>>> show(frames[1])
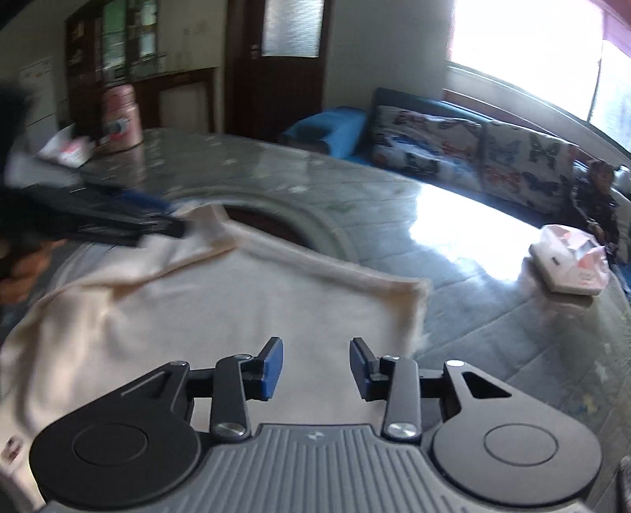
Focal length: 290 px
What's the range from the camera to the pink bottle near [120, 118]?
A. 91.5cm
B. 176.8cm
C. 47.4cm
C

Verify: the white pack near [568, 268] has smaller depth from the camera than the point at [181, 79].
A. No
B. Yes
B

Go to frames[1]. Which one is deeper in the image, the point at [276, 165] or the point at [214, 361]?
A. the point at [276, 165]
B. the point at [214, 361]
A

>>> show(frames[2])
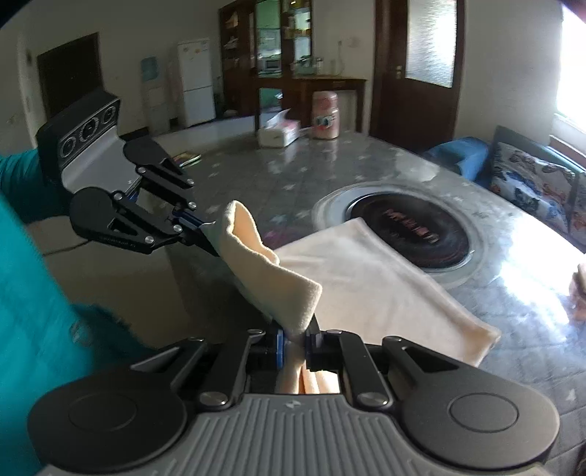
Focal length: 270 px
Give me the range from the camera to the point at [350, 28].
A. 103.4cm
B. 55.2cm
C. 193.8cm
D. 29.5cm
C

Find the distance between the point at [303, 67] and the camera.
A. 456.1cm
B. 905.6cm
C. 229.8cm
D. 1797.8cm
C

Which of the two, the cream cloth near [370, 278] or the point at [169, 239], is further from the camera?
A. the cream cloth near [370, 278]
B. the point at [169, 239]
A

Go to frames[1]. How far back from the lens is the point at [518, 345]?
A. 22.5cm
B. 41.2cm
A

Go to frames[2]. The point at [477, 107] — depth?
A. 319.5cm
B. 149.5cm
B

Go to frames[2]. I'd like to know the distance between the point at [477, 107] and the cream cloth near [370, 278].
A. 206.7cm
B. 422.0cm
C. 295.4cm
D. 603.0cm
A

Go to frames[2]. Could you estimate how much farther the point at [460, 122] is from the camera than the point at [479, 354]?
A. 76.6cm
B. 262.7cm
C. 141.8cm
C

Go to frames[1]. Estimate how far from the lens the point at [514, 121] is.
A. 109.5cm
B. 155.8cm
B

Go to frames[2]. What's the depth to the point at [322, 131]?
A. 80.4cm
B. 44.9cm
A

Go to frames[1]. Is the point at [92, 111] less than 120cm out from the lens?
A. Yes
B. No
B

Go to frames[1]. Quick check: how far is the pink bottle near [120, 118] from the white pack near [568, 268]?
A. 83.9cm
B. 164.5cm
A

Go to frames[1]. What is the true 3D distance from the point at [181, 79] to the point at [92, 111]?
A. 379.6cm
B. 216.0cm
B

